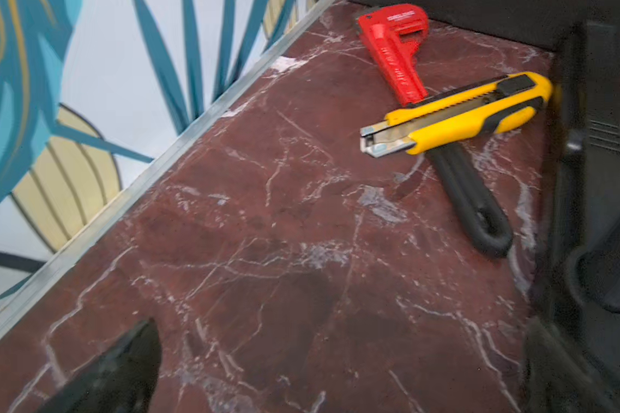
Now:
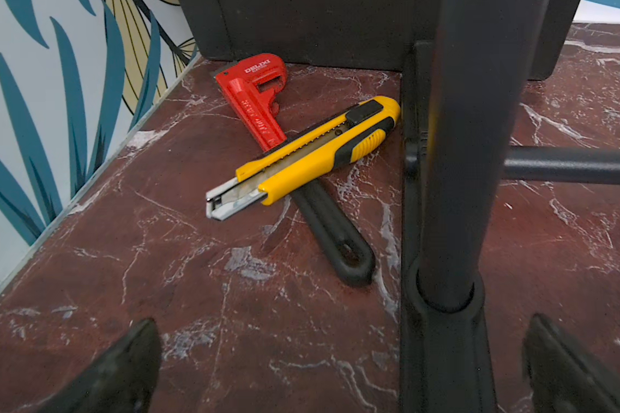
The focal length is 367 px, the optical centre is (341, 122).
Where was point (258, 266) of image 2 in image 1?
[389, 209]
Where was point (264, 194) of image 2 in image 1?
[413, 144]
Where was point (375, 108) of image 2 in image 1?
[528, 83]
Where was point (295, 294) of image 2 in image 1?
[424, 244]
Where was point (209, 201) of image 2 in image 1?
[363, 137]
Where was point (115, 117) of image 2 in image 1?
[255, 38]
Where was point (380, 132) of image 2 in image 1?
[530, 110]
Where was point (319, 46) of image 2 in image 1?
[469, 7]
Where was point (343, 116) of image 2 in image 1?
[493, 84]
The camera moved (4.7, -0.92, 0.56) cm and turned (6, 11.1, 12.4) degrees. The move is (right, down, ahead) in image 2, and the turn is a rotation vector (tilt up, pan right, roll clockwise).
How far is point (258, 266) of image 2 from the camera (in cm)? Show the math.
Same point in image 1: (389, 209)
Lens distortion: small, but non-square pixels can throw off triangulation
Depth ≈ 21.3 cm
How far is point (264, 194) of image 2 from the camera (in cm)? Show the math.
Same point in image 1: (413, 144)
Lens distortion: small
Without the rotation = (413, 144) rotated by (-6, -11.1, -12.4) degrees = (349, 174)
Shift in x = 349 - 264 = 85 px
Pixels from centre = 349 - 341 = 8 px
Depth = (focal length · move right - pixels from centre · move ahead) / shift = (367 · 4.7 - 8 · 0.56) / 85 = (1724.9 - 4.48) / 85 = 1720.42 / 85 = 20.2 cm
